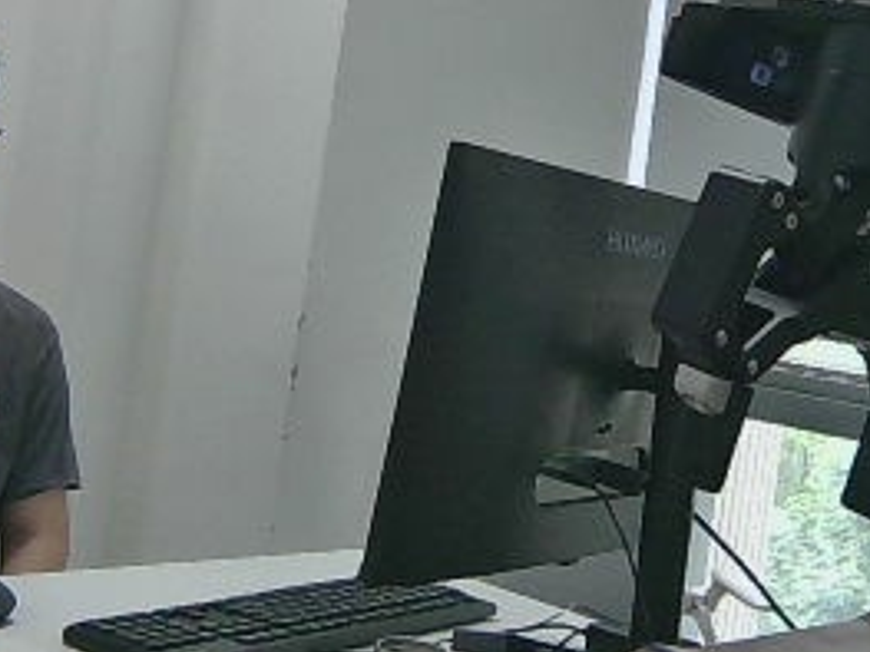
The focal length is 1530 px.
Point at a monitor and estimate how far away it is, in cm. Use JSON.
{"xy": [527, 382], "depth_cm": 116.1}
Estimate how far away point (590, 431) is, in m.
1.254
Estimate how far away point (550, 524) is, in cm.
122.8
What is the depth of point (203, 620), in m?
1.352
